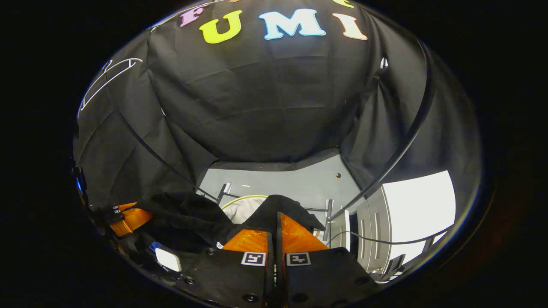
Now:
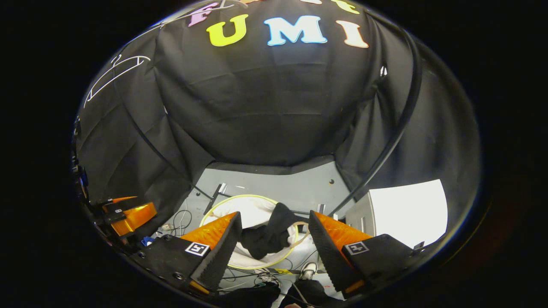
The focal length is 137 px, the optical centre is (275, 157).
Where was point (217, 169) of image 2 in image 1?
[220, 168]
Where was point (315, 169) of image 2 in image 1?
[320, 163]
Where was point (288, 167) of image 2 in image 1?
[293, 163]
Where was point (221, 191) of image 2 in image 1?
[226, 191]
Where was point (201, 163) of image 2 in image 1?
[203, 164]
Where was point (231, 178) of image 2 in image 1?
[235, 177]
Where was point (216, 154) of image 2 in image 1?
[219, 153]
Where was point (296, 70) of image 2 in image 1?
[296, 63]
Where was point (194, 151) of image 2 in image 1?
[195, 152]
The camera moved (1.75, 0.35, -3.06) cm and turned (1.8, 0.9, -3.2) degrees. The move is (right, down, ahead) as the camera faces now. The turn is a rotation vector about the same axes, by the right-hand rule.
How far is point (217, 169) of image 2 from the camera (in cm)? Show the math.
Same point in image 1: (220, 168)
Lens distortion: small
Corrected for the turn = (220, 168) rotated by (-1.8, -0.9, 3.2) degrees = (217, 169)
Parallax in x = 217 − 217 = 0 px, too small to triangulate
Estimated depth ≈ 122.5 cm
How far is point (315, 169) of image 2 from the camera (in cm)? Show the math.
Same point in image 1: (320, 163)
Lens distortion: small
Corrected for the turn = (320, 163) rotated by (-1.8, -0.9, 3.2) degrees = (317, 170)
Parallax in x = 317 − 315 = 2 px, too small to triangulate
Estimated depth ≈ 112.6 cm
